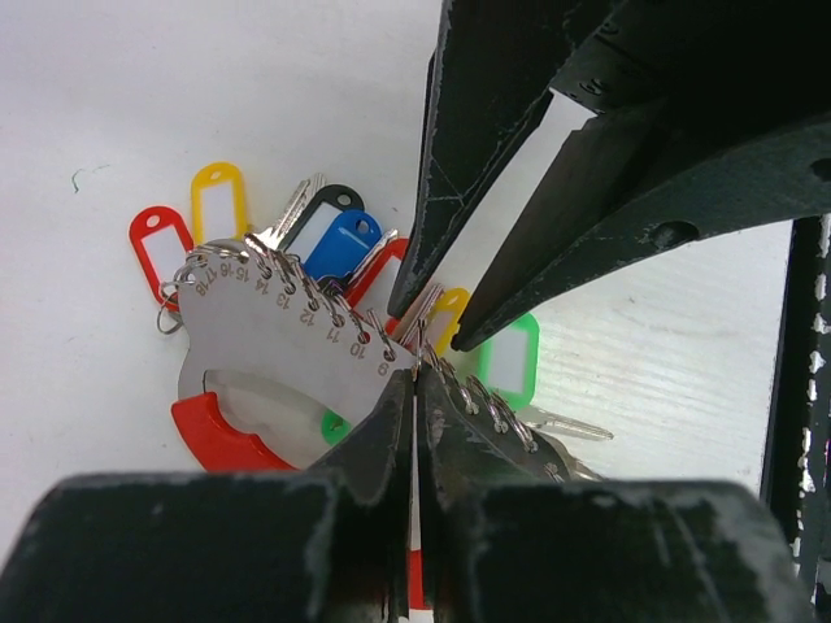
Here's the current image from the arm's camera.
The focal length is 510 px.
With pixel x growing to the right, is the x of the blue-tagged key at <353, 232> minus the x of the red-tagged key at <160, 236> positive or negative?
(A) positive (B) negative
Answer: A
After a horizontal flip (left swapped with right), which half of the image would the red-tagged key at <160, 236> be in, left or right?
(A) left (B) right
Answer: B
